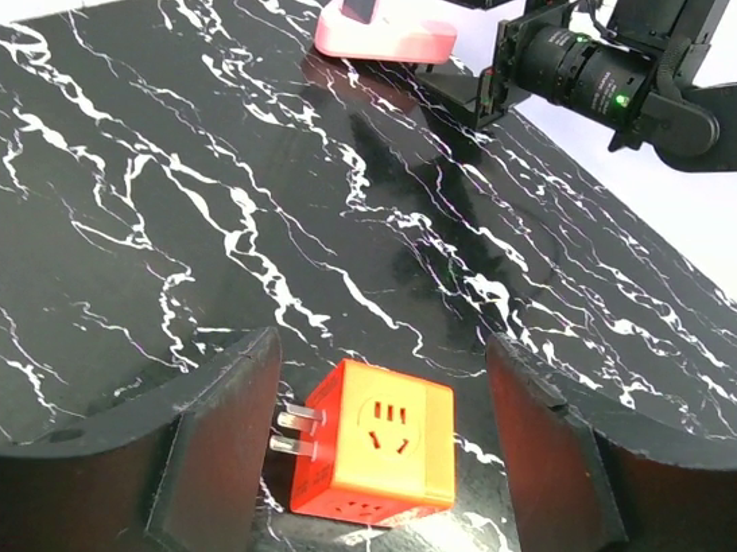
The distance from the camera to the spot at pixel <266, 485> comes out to twenty-six centimetres.
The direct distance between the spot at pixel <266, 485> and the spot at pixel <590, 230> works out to forty centimetres.
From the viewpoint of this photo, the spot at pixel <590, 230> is fifty-one centimetres away.
